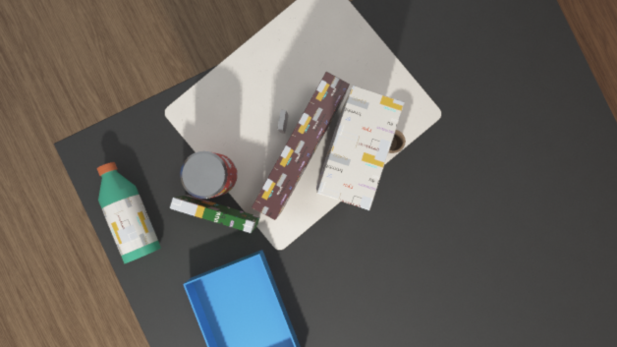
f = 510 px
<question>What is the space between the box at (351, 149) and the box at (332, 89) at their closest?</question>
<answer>About 6 mm.</answer>
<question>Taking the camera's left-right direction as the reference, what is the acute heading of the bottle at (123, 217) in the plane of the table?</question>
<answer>About 67 deg.</answer>
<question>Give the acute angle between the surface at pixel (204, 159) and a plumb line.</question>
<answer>About 90 deg.</answer>
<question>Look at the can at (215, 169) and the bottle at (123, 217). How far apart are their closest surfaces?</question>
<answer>About 94 mm.</answer>
